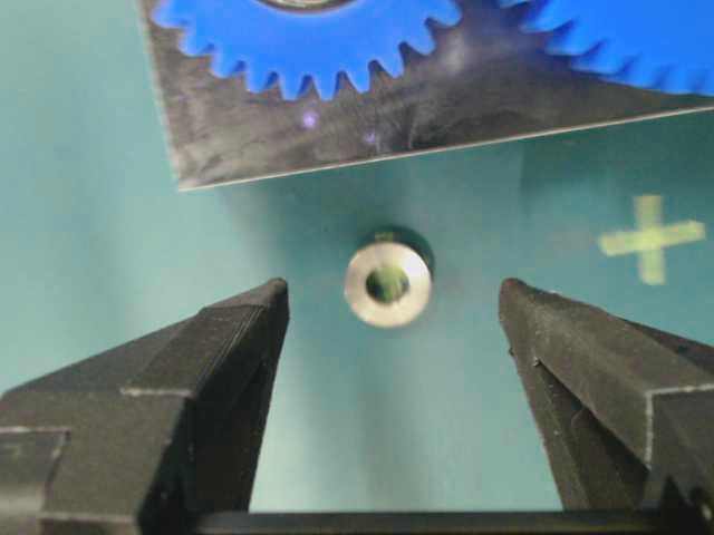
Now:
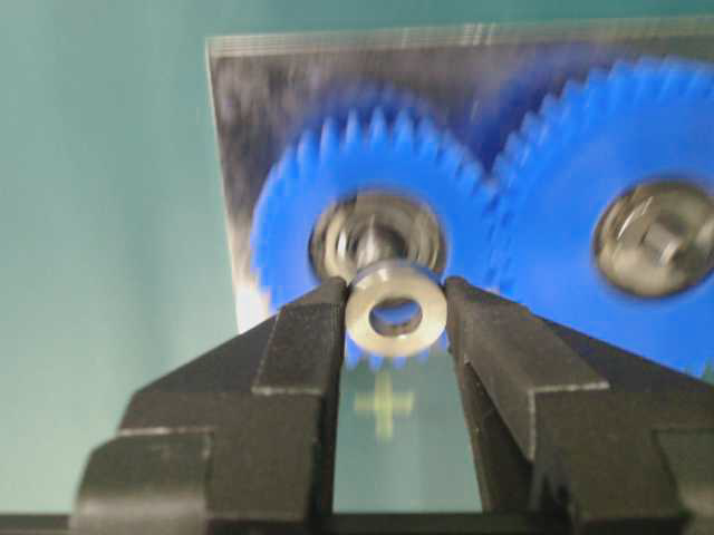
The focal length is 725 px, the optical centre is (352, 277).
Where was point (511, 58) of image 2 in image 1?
out of view
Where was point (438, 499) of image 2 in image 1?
[487, 412]
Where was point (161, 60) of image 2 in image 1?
out of view
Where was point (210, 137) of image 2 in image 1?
out of view
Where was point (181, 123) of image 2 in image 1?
out of view
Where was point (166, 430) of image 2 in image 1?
on the gripper
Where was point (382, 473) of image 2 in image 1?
[404, 378]
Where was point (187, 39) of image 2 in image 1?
out of view
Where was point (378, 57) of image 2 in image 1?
out of view
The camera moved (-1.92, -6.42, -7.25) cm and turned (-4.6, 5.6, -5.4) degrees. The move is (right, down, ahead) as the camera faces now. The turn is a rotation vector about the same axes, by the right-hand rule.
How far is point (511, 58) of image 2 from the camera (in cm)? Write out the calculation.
Match in image 1: out of view, so can't triangulate
Depth by eye: about 19.8 cm
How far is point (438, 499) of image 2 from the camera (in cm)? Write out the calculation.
Match in image 1: (487, 412)
Lens distortion: small
Corrected for the turn = (487, 412) rotated by (4.6, -5.6, 5.4) degrees = (403, 360)
Disparity in y = 360 - 499 = -139 px
Pixels from centre = 360 - 277 = 83 px
Depth = (focal length * move down - pixels from centre * move ahead) / disparity = (725 * (-6.42) - 83 * (-7.25)) / (-139) = (-4654.5 - (-601.75)) / (-139) = -4052.75 / (-139) = 29.2 cm
